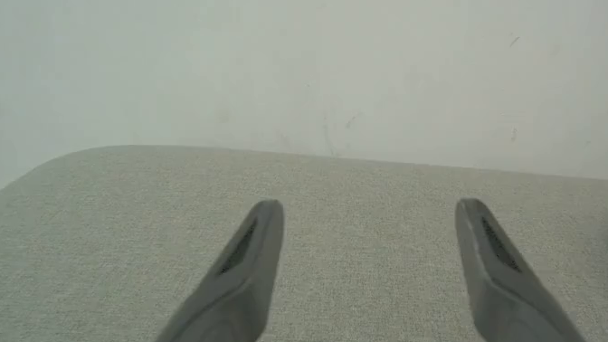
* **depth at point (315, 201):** 16 inches
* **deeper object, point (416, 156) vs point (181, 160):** point (416, 156)
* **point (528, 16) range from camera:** 20 inches
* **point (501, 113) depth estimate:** 23 inches
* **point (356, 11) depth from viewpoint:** 22 inches
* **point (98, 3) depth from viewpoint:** 24 inches
